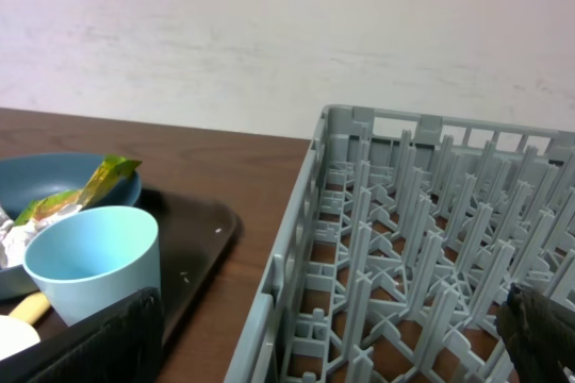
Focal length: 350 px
Splitting the image down the middle and listing items per half, on which half's list, right or left, does the black tray seen at x=198, y=222 not appear?
[A] right [B] left
A
If the image is split into two equal columns numbered 0 and 1 from the left, which holds the black tray seen at x=198, y=222, column 1 or column 0?
[A] column 0 [B] column 1
A
In which direction, left or right, would the cup seen at x=92, y=255 travel across the frame if it were taken away from the middle?
[A] left [B] right
A
